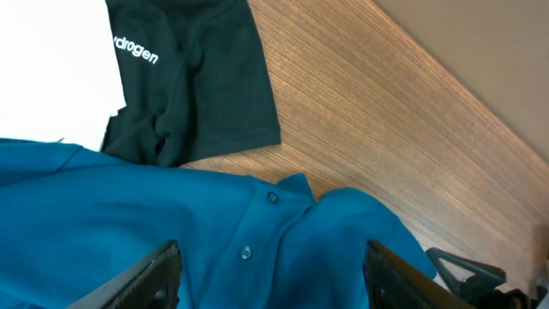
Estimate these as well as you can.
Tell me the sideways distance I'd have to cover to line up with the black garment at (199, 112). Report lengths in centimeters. That's 8.1 centimeters to the left.
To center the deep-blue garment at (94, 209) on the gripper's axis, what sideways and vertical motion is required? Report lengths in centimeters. Shift 14.9 centimeters to the left and 6.9 centimeters down.
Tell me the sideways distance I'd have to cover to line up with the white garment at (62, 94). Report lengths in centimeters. That's 19.0 centimeters to the left.
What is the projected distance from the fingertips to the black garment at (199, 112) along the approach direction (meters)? Approx. 0.216 meters.
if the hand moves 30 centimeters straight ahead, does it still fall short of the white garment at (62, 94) no
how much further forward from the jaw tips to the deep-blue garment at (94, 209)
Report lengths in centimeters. I'd say 11.5 centimeters.
